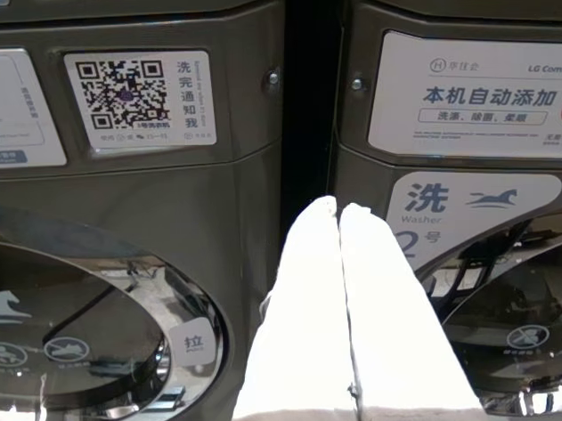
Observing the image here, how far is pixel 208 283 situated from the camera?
623mm

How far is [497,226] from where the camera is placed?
1.821 feet

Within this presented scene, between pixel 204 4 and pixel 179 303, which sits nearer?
pixel 204 4

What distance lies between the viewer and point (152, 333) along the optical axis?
27.41 inches

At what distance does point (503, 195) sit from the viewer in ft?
1.719

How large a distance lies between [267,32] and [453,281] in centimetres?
34.7

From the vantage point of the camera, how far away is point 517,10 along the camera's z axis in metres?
0.392

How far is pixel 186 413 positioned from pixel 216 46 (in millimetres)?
610

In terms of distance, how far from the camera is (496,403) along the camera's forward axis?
852 mm

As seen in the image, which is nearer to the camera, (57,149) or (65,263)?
(57,149)

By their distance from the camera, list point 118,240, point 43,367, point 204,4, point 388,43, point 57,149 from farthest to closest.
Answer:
point 43,367, point 118,240, point 57,149, point 388,43, point 204,4

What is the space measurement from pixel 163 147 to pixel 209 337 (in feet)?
1.005

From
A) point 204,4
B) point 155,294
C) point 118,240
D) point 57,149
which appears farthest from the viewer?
point 155,294

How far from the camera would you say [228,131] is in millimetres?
476

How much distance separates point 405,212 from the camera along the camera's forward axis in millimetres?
541

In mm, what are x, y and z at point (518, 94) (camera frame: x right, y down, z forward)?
(177, -86, 444)

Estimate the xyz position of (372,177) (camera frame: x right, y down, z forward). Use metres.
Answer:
(0.080, -0.029, 0.517)

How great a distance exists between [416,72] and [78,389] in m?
0.620

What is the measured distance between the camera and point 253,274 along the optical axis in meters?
0.632

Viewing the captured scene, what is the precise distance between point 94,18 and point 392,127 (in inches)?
9.11

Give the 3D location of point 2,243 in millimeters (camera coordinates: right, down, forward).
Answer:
(-265, 31, 556)

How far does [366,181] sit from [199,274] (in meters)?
0.205

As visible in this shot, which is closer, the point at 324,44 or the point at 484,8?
the point at 484,8
